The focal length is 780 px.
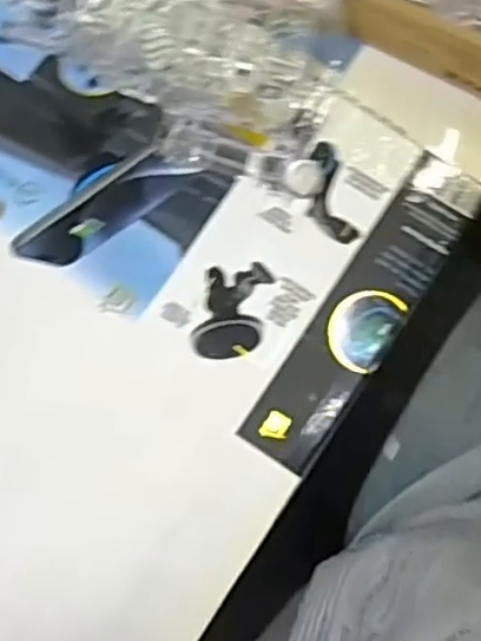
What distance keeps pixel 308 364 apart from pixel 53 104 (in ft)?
0.676

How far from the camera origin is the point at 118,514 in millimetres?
423

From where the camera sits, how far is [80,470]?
1.408 feet

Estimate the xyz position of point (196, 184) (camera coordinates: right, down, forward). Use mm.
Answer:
(-23, -76, 436)

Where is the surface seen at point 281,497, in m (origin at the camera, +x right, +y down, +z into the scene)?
(0.022, 0.086, 0.406)

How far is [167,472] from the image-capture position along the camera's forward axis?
42.1 cm

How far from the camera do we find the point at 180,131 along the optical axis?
434mm

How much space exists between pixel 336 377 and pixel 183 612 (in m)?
0.132

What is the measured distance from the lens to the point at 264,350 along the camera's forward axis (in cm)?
41.9

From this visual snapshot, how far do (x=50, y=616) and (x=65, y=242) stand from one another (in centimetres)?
18.5

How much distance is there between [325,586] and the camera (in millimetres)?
467

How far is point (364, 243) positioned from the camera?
1.364 feet

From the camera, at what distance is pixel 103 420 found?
43.1 centimetres

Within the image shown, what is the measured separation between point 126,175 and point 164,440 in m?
0.143

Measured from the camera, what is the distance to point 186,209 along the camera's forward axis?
0.435m

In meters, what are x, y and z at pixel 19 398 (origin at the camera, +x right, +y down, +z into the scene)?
(-0.110, 0.037, 0.438)

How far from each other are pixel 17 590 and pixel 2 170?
0.714 feet

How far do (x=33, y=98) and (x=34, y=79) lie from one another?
0.011m
